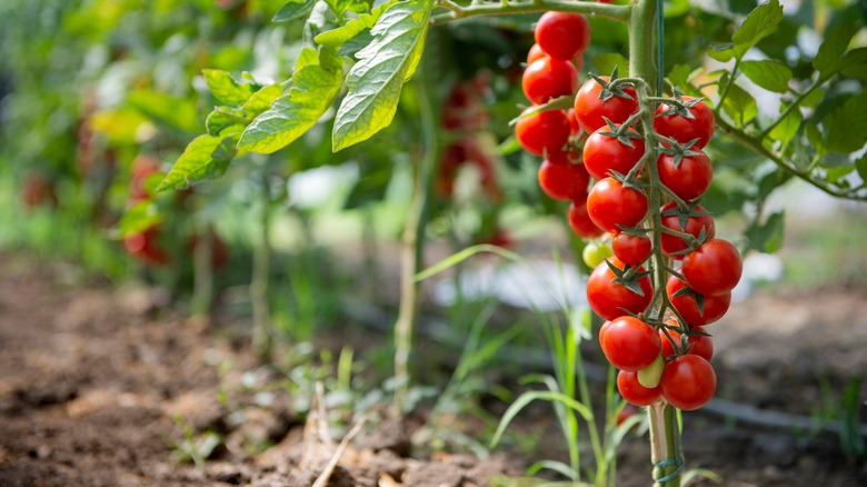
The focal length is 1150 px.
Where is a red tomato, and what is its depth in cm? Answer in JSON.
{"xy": [616, 292], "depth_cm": 55.8}
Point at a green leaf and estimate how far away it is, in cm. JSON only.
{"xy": [297, 102], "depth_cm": 58.8}
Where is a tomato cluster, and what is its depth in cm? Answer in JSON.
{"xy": [629, 216], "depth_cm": 53.9}
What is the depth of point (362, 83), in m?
0.558
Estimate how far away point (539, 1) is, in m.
0.601
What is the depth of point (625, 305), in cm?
55.8
